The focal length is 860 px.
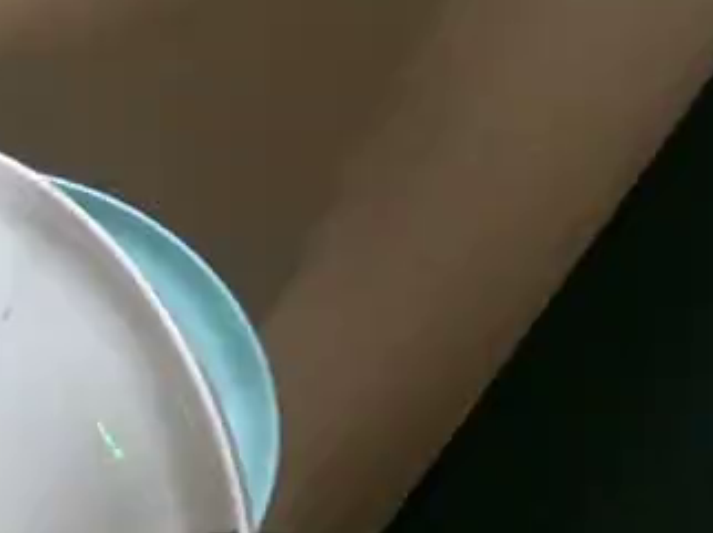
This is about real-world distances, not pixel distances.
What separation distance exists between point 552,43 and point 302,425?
28.0cm

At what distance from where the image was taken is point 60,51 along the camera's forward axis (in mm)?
296

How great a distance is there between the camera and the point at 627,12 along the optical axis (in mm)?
533

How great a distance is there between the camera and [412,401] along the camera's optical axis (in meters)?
0.648

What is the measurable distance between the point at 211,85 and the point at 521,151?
9.97 inches

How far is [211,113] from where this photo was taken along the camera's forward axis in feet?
1.172

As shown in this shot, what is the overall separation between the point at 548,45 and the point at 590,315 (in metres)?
0.269

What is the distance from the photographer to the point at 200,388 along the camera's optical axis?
157 millimetres

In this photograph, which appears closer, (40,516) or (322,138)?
(40,516)

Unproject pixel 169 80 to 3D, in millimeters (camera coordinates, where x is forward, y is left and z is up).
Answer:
(334, 74, 73)

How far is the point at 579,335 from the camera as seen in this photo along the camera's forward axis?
694mm

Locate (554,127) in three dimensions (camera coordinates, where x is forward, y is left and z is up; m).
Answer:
(0.553, -0.125, 0.088)

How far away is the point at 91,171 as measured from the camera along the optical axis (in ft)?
1.095

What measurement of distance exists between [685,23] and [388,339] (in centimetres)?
29.2

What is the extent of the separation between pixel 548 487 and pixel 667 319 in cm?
16.0

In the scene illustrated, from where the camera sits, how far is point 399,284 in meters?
0.537

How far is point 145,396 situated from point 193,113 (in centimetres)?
20.6

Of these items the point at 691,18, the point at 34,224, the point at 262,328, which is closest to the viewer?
the point at 34,224

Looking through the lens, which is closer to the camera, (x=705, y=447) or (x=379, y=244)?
(x=379, y=244)

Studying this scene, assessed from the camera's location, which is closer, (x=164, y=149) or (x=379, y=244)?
(x=164, y=149)

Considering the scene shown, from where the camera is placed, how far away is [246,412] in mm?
273

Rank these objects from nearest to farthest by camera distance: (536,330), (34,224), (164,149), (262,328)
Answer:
(34,224) < (164,149) < (262,328) < (536,330)

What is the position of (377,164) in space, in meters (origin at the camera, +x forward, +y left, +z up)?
(0.452, -0.010, 0.053)
